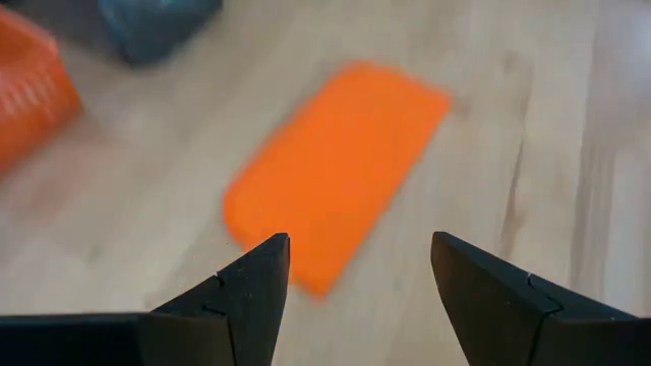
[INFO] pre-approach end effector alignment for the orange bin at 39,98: left: 8 in, then up: 1 in
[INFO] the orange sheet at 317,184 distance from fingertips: 5 in
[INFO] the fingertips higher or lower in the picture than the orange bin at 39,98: lower
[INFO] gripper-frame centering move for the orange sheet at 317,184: left: 1 in, then down: 1 in
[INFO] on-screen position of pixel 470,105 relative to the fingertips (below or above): above
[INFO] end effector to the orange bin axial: 5 in
